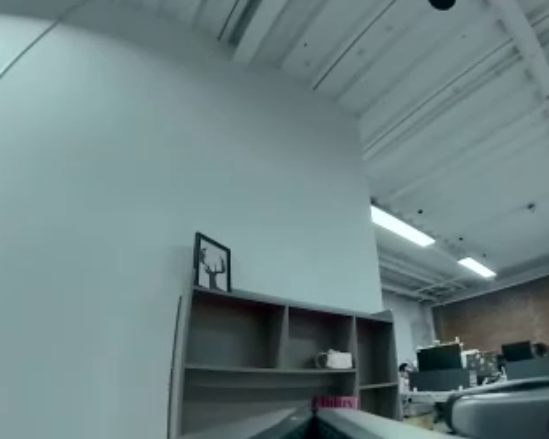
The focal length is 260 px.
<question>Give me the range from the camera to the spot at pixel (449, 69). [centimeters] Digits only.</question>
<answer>162.9</answer>
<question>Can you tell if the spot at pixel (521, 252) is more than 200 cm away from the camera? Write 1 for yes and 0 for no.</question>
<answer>1</answer>
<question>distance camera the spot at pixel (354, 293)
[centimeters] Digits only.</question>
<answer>118.8</answer>
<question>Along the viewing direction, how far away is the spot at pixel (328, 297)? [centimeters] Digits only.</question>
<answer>110.4</answer>
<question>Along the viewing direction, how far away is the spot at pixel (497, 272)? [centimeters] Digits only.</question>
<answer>395.6</answer>
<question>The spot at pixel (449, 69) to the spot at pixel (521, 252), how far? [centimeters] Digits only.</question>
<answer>375.8</answer>
